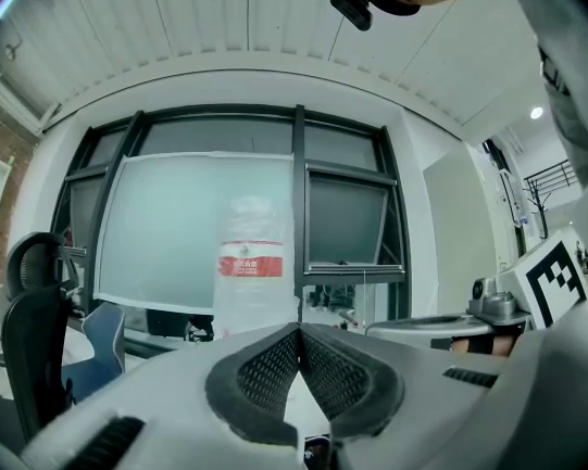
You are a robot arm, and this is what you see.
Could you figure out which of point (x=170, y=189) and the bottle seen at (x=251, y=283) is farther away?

Point (x=170, y=189).

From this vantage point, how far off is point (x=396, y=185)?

131.4 centimeters.

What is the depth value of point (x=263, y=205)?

47.1 centimeters.

